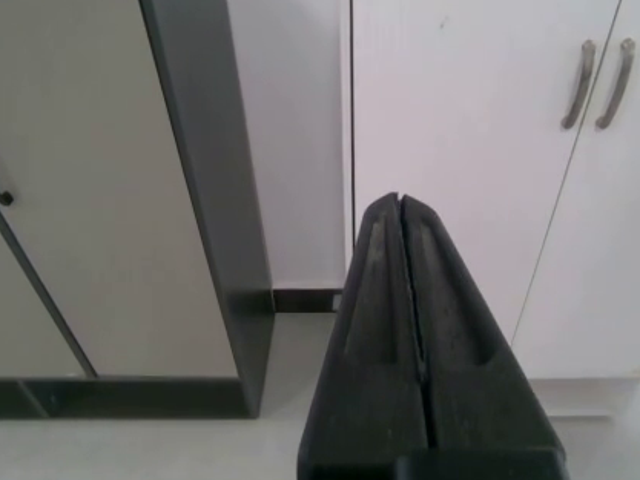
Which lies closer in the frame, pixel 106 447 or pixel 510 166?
pixel 510 166

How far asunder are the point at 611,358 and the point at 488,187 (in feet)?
1.40

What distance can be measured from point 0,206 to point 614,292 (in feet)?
2.61

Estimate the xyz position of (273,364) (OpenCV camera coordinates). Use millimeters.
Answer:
(-94, 252, 1045)

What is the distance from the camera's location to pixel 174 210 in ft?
2.01

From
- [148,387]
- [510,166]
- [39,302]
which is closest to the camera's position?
[510,166]

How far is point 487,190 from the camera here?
57.6 centimetres

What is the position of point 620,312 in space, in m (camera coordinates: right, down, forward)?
(0.436, 0.105, 0.709)

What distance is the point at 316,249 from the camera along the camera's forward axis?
102.2 centimetres

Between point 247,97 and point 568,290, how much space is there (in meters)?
0.56

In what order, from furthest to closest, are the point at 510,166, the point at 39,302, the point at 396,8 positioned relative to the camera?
the point at 39,302 → the point at 510,166 → the point at 396,8

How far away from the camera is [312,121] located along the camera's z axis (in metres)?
0.83

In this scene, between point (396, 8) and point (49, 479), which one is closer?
point (396, 8)

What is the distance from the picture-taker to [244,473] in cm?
89.3

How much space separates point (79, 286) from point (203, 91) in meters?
0.33

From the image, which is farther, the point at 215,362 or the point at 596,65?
the point at 215,362

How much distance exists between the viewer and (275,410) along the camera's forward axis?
3.187 feet

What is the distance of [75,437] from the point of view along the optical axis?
95.5cm

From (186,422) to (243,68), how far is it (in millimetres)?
638

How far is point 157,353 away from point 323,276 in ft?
1.25

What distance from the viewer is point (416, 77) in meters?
0.49

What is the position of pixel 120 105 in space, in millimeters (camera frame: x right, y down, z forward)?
(-200, -136, 524)

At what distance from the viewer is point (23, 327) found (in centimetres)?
78.8
